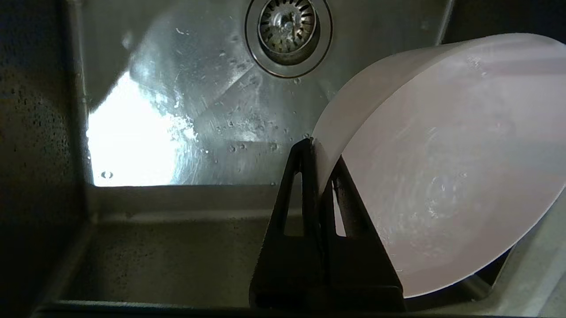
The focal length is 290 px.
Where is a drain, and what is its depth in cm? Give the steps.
Position in the image: (288, 23)
Edges: (246, 38), (330, 38)
Size in the image = 330 - 246 = 84 px
Real size ~ 11.7 cm
Depth = focal length * real size / size in the image = 290 * 11.7 / 84 = 40.4 cm
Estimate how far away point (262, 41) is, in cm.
37.0
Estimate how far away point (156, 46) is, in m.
0.33
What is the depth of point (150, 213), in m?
0.40
